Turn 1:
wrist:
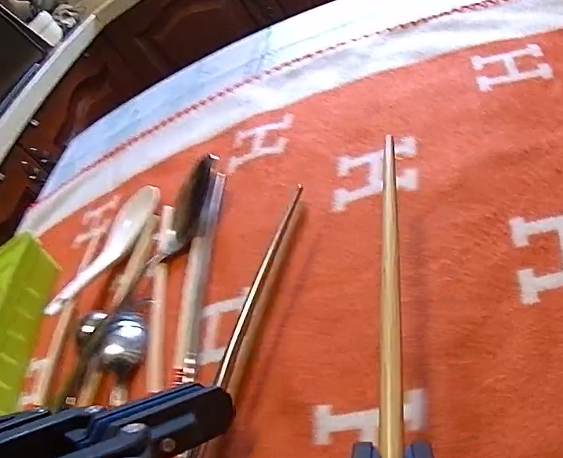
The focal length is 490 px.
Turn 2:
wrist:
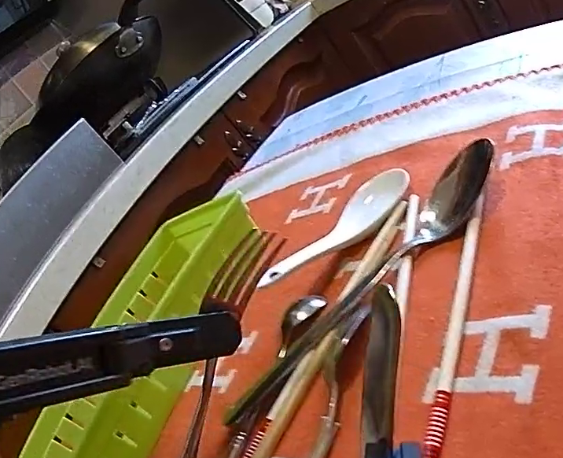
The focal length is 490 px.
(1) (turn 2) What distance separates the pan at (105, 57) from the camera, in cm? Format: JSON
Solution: {"answer_cm": 75.2}
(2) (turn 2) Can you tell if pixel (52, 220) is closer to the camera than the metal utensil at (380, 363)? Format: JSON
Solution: {"answer": false}
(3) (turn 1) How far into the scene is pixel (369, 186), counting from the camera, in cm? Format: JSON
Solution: {"answer_cm": 24.9}
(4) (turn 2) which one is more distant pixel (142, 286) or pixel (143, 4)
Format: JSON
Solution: {"answer": "pixel (143, 4)"}
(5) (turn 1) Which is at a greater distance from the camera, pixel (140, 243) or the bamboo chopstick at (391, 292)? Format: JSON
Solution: {"answer": "pixel (140, 243)"}
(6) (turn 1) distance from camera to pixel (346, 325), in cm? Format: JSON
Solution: {"answer_cm": 20.0}
